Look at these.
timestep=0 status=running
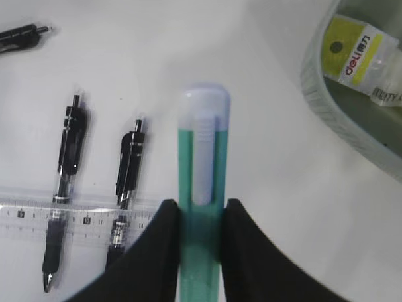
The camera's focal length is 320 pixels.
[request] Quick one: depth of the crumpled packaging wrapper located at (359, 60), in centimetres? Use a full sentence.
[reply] The estimated depth of the crumpled packaging wrapper located at (359, 60) from the camera is 21 centimeters.
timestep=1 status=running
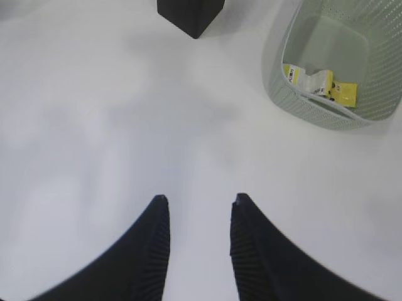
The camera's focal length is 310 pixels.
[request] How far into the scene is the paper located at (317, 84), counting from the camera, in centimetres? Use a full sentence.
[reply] In camera coordinates, the paper located at (317, 84) has a depth of 44 centimeters.
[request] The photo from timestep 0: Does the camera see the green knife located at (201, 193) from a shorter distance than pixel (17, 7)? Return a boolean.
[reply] true
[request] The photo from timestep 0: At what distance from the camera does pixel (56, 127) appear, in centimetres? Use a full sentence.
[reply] Pixel (56, 127) sits 25 centimeters from the camera.
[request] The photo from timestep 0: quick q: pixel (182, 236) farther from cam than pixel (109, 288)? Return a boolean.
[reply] true
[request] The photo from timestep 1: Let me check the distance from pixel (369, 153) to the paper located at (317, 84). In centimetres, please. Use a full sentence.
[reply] In the real scene, pixel (369, 153) and the paper located at (317, 84) are separated by 12 centimeters, point to point.
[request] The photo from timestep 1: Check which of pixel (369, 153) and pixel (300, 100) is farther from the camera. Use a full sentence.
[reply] Seen from the camera, of pixel (369, 153) and pixel (300, 100) the further one is pixel (369, 153).
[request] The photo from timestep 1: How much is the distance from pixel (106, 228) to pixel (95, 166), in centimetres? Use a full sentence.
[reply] The straight-line distance between pixel (106, 228) and pixel (95, 166) is 8 centimeters.
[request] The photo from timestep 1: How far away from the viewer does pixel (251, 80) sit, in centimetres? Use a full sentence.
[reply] The distance from the camera to pixel (251, 80) is 45 centimeters.
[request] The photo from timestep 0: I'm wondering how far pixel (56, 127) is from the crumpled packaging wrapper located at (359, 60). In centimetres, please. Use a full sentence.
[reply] Measured in 3D, the distance from the crumpled packaging wrapper located at (359, 60) to pixel (56, 127) is 22 centimeters.
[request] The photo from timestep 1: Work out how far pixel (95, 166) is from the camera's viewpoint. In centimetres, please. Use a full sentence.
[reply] Pixel (95, 166) is at a depth of 40 centimeters.
